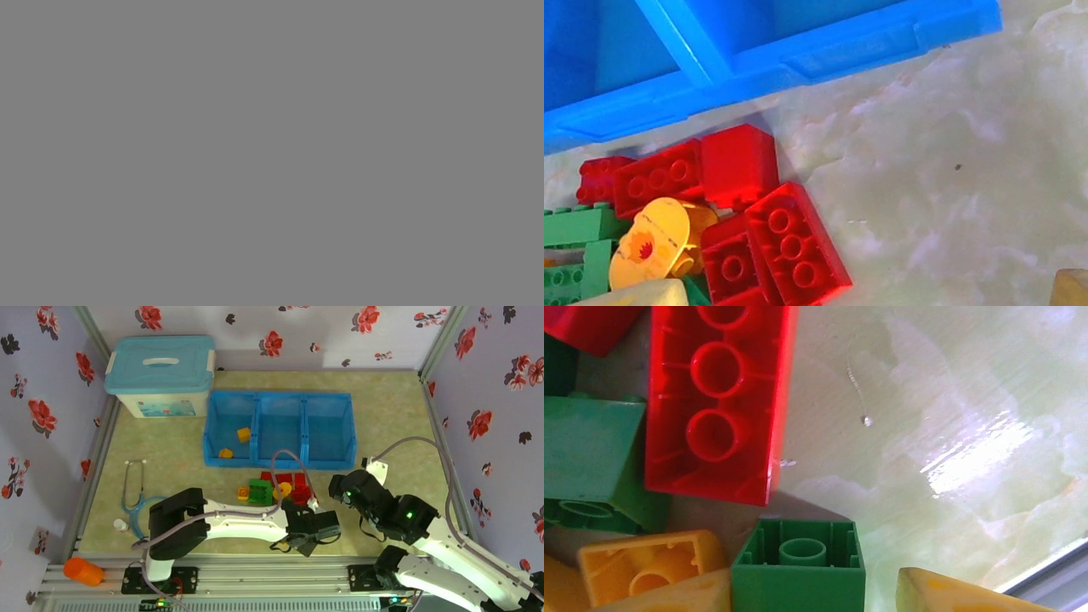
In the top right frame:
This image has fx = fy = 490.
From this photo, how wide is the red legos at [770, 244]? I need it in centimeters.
The red legos at [770, 244]: about 3.6 cm.
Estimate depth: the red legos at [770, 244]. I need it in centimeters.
It's 26.5 cm away.
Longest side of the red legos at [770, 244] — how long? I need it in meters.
I make the red legos at [770, 244] about 0.066 m.
